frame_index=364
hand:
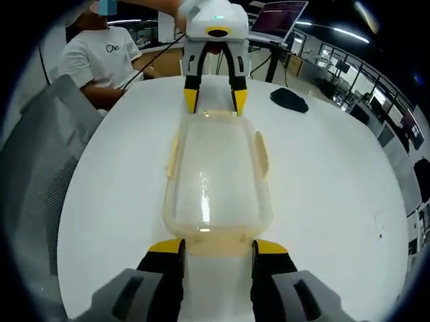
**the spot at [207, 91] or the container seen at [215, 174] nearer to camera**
The container seen at [215, 174].

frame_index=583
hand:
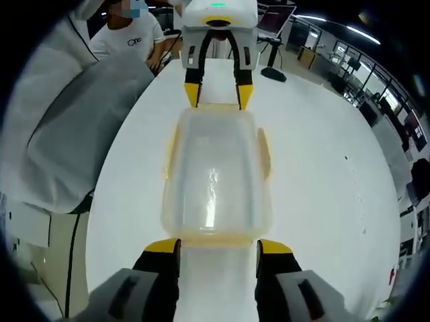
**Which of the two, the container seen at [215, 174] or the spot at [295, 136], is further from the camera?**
The spot at [295, 136].

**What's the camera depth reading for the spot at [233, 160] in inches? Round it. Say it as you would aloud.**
Nine inches.

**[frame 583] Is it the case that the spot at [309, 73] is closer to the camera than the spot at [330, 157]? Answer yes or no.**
No.

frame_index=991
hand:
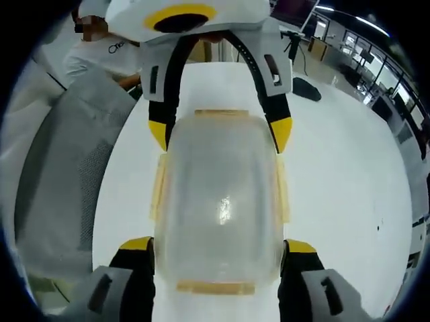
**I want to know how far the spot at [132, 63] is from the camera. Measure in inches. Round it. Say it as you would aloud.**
Seventeen inches.

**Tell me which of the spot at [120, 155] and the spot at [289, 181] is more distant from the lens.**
The spot at [120, 155].

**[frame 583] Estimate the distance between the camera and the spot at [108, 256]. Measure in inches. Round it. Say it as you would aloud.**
Six inches.

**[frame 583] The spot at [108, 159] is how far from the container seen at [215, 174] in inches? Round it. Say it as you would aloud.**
Nine inches.

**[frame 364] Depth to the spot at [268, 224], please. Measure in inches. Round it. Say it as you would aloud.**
Five inches.

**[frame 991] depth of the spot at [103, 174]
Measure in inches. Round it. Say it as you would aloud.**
Nine inches.

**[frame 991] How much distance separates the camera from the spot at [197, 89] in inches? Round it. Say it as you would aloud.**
Eleven inches.

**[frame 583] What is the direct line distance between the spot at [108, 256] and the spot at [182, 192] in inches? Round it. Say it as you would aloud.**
Seven inches.

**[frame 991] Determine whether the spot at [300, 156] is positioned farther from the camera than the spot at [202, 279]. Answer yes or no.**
Yes.

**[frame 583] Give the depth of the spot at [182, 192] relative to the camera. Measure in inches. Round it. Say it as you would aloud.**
Eight inches.

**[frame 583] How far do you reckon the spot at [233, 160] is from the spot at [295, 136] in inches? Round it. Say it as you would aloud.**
Seven inches.

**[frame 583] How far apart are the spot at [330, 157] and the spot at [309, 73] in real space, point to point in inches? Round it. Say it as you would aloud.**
One hundred seventy-three inches.

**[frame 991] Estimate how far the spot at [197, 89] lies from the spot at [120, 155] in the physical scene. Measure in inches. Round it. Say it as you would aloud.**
Nine inches.

